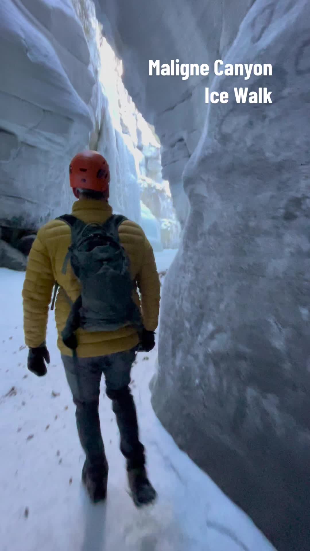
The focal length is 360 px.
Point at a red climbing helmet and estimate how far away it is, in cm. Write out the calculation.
Location: (89, 172)
Edges: (73, 158), (108, 188)
Size in the image = sqrt((108 - 73)^2 + (188 - 158)^2) = 46 px
True size ≈ 22.0 cm
Depth = focal length * true size / size in the image = 360 * 22.0 / 46 = 172.2 cm
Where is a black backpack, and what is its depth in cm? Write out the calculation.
Location: (99, 279)
Edges: (95, 223), (102, 330)
Size in the image = sqrt((102 - 95)^2 + (330 - 223)^2) = 107 px
True size ≈ 47.8 cm
Depth = focal length * true size / size in the image = 360 * 47.8 / 107 = 160.8 cm
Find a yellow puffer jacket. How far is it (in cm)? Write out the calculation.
Location: (70, 286)
Edges: (25, 333), (144, 234)
Size in the image = sqrt((144 - 25)^2 + (333 - 234)^2) = 155 px
True size ≈ 74.5 cm
Depth = focal length * true size / size in the image = 360 * 74.5 / 155 = 173.0 cm
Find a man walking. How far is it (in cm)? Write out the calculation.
Location: (94, 316)
Edges: (80, 153), (105, 495)
Size in the image = sqrt((105 - 80)^2 + (495 - 153)^2) = 343 px
True size ≈ 163.5 cm
Depth = focal length * true size / size in the image = 360 * 163.5 / 343 = 171.6 cm
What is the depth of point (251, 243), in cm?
173.0
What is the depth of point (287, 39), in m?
1.670
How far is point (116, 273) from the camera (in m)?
1.593
